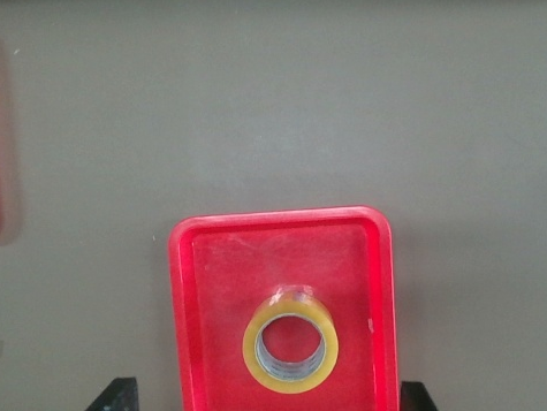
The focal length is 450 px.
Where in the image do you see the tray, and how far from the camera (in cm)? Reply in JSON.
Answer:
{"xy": [283, 218], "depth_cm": 53.7}

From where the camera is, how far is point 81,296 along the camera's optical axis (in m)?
0.579

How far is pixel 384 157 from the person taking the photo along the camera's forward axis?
1.786 feet

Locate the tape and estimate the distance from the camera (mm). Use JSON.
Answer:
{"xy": [290, 352], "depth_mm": 563}

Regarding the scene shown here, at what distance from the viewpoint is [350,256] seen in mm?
552

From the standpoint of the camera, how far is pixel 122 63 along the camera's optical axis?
563mm

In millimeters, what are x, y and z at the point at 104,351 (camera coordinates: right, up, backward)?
(-219, -190, -580)

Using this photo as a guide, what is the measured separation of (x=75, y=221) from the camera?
576 millimetres

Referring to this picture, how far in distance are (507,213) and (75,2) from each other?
58.8 centimetres

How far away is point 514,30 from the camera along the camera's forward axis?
52.7cm

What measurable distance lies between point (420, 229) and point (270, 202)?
0.191 m

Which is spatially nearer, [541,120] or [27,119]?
[541,120]

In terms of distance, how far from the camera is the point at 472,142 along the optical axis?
53.6 centimetres

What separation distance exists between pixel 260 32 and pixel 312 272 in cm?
29.9

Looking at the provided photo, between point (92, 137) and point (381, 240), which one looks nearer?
point (381, 240)

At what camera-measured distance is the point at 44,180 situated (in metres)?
0.576

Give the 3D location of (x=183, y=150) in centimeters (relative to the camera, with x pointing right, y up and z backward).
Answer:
(-11.0, 6.7, -56.2)

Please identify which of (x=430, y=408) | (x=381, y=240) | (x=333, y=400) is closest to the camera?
(x=430, y=408)

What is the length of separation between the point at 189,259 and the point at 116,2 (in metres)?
0.323
